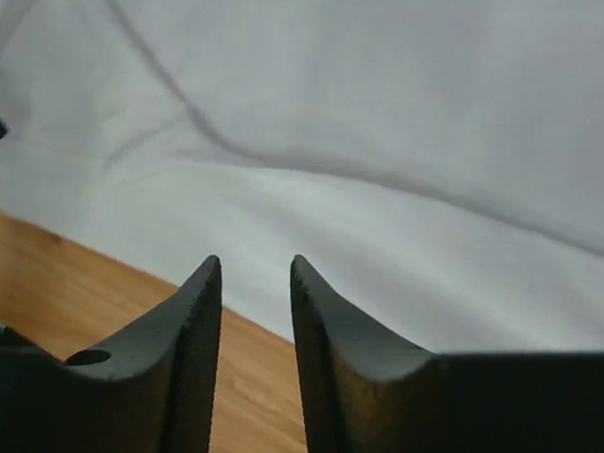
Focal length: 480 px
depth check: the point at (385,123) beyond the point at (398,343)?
yes
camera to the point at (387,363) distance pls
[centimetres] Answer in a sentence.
The depth is 7.2 cm.
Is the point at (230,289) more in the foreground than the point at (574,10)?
no
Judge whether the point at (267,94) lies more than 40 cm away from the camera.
no
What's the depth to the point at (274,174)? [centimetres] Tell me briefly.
Close to 28.8 cm.
